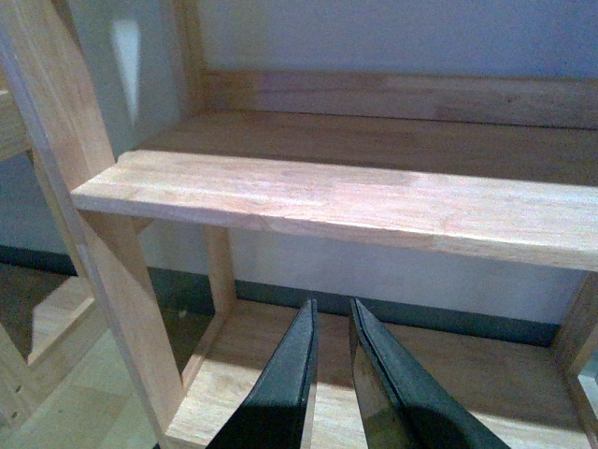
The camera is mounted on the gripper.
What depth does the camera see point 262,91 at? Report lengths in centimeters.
About 53.5 cm
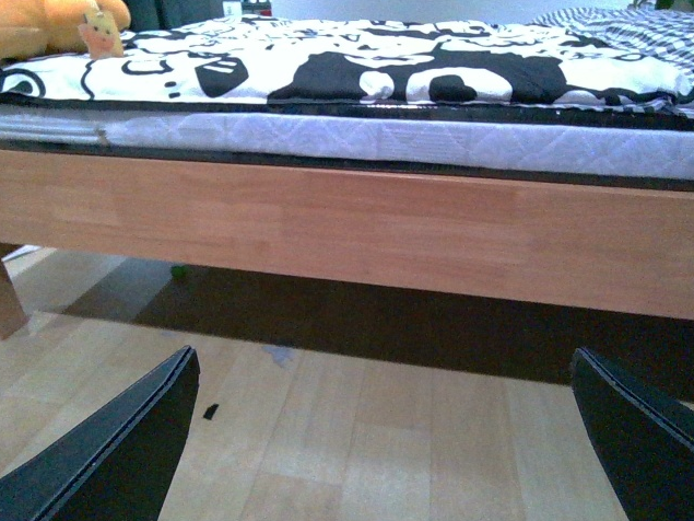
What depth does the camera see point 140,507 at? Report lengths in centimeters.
About 7.4 cm
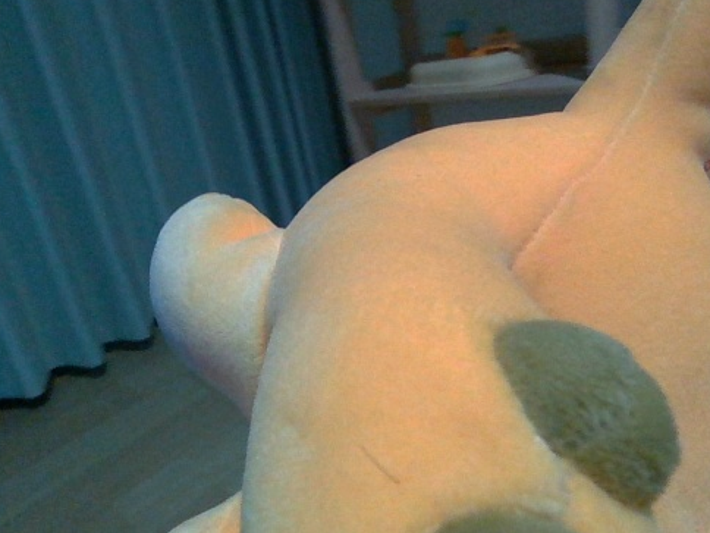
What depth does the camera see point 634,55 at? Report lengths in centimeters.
About 14.6 cm
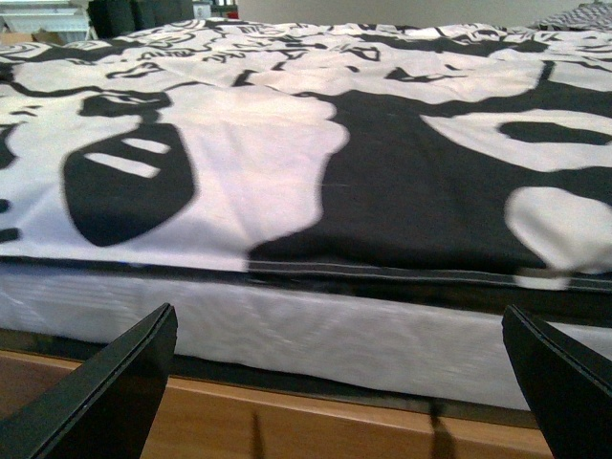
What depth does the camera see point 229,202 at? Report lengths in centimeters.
About 18.5 cm
